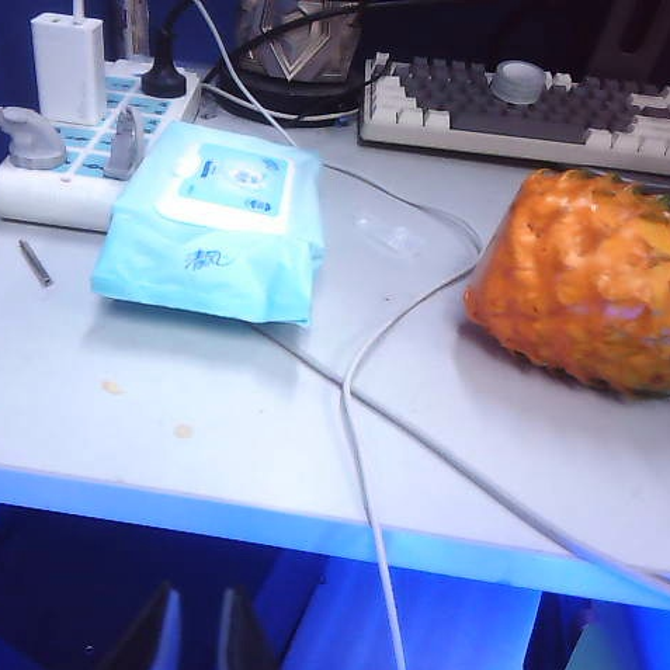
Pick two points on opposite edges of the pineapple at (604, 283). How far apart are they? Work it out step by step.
Actual size: about 9.9 cm
Opposite edges: (568, 375), (641, 191)
Size in pixels = sqrt((641 - 568)^2 + (375 - 191)^2) = 198 px
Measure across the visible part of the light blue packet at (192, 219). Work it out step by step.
Actual size: about 11.9 cm
Opposite edges: (116, 204), (323, 246)
Size in pixels = sqrt((323 - 116)^2 + (246 - 204)^2) = 211 px
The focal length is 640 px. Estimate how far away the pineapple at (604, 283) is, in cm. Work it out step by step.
Distance = focal length * actual size / size in pixels = 640 * 9.9 / 198 = 32.0 cm
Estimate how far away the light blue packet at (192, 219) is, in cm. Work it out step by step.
Distance = focal length * actual size / size in pixels = 640 * 11.9 / 211 = 36.1 cm
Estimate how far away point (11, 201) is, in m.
0.427
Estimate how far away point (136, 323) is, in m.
0.370
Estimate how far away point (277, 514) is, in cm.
27.8
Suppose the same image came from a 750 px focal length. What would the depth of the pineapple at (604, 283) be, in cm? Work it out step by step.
Distance = focal length * actual size / size in pixels = 750 * 9.9 / 198 = 37.5 cm
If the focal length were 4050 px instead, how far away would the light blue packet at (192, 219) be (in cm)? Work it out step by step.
Distance = focal length * actual size / size in pixels = 4050 * 11.9 / 211 = 228.4 cm
